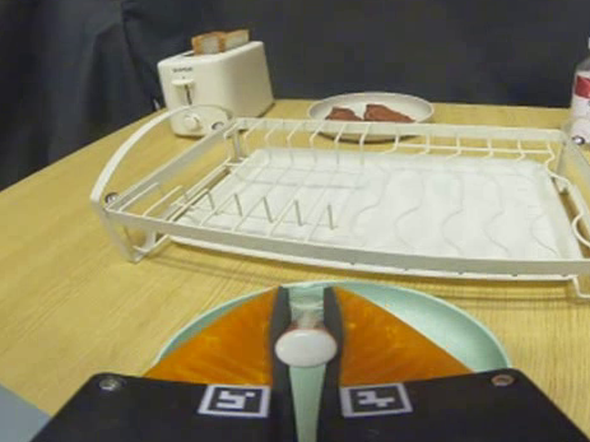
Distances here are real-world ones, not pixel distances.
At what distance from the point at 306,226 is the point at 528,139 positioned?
0.265m

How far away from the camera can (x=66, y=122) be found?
3.313 feet

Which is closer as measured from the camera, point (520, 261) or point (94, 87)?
point (520, 261)

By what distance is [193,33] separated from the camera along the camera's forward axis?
0.910 metres

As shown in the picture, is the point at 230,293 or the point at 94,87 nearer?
the point at 230,293

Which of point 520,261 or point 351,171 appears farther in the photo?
point 351,171

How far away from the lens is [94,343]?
280 mm

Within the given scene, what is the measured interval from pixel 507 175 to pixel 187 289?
1.206 feet

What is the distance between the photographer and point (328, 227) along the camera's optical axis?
1.284ft

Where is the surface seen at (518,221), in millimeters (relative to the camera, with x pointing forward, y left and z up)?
(359, -211, -8)

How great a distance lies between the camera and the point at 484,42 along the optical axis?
0.652m

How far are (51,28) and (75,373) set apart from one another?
42.66 inches

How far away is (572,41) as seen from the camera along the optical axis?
22.53 inches

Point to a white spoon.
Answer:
[305, 345]

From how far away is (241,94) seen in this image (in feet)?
2.043

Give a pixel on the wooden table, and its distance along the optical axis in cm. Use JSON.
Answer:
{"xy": [28, 287], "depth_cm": 34.2}

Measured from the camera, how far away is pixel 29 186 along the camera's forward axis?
0.559 m

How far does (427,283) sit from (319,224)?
0.126 meters

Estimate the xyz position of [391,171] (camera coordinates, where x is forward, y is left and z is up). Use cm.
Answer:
(48.3, -11.5, 6.5)
